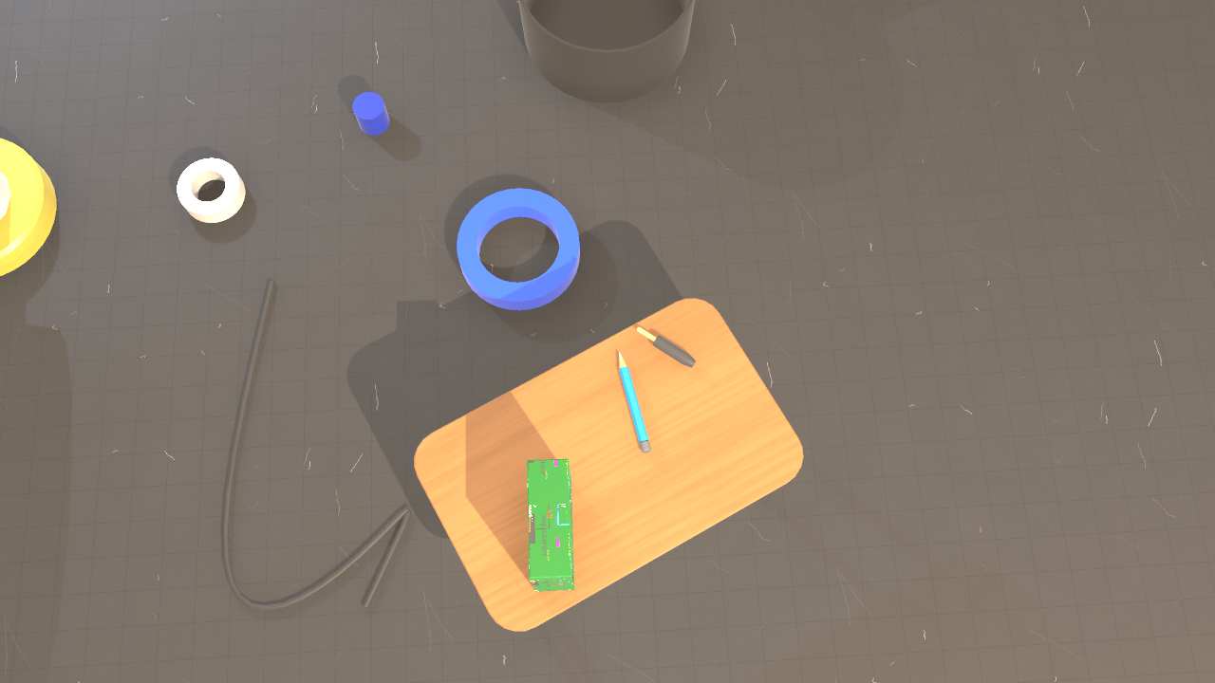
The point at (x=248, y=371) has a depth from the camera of 109.7 cm.
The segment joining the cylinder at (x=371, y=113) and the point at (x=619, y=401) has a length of 39.4 cm.
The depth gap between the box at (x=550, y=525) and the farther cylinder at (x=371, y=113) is 28.9 cm.
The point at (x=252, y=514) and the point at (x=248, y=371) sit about 13.2 cm from each other.
